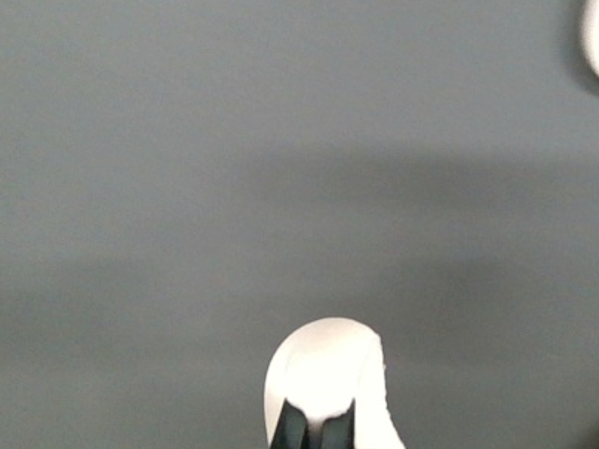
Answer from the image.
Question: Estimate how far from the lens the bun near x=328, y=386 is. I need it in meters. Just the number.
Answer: 0.149

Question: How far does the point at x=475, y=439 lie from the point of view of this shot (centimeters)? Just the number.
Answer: 36.8

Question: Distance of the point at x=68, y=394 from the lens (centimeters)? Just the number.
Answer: 34.3

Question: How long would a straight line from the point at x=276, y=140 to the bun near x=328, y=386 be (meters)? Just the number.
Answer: 0.174

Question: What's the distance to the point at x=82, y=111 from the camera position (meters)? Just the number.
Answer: 0.292

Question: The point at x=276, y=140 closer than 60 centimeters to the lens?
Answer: Yes

